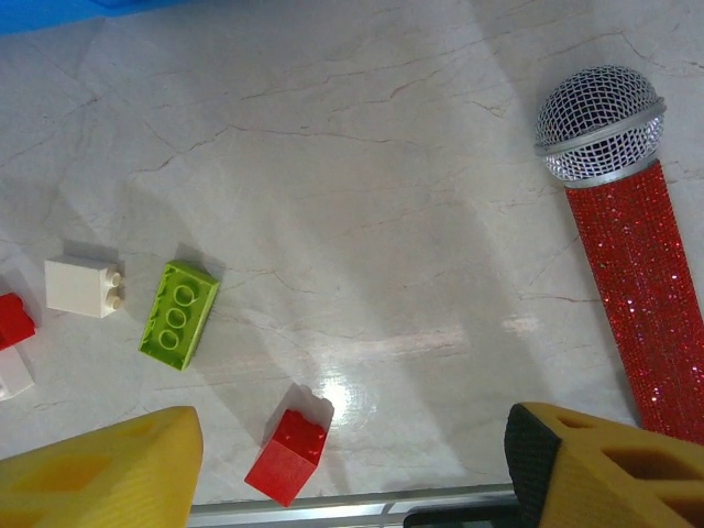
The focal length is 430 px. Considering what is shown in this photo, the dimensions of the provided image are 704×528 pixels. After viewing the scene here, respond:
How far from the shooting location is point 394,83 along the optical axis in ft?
0.737

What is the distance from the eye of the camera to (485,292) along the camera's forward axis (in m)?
0.244

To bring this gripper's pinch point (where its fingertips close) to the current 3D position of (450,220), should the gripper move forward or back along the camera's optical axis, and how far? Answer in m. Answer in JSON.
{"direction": "forward", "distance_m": 0.145}

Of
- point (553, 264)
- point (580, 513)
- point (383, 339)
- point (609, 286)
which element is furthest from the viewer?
point (383, 339)

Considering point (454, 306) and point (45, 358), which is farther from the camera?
point (45, 358)

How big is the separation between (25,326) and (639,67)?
0.387 meters

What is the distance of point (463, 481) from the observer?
27.6 cm

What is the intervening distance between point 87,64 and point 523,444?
285 millimetres

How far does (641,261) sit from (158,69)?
267mm

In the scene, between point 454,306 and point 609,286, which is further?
point 454,306

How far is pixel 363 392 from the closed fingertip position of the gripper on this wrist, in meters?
0.183

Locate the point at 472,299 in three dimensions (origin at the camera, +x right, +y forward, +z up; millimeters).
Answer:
(72, 247, -20)

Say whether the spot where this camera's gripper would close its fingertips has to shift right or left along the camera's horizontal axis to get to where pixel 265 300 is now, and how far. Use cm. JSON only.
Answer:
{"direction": "left", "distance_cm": 5.1}

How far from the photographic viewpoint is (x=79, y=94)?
249 mm

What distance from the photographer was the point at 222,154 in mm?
246

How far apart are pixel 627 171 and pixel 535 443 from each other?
0.487 feet

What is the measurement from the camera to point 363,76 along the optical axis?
22.6 centimetres

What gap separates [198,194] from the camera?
0.833 ft

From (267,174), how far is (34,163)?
149 mm

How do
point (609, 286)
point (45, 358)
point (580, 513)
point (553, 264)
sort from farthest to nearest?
point (45, 358) → point (553, 264) → point (609, 286) → point (580, 513)

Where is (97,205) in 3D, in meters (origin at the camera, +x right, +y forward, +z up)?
(-0.154, 0.265, 0.037)

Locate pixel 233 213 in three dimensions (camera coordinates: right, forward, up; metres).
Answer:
(-0.066, 0.254, 0.030)

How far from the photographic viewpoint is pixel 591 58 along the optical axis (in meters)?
0.209

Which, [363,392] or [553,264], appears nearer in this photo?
[553,264]

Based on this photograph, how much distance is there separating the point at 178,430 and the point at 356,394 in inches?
7.86

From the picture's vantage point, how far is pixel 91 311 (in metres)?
0.266

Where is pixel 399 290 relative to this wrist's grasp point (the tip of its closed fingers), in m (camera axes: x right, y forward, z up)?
(0.029, 0.158, 0.020)
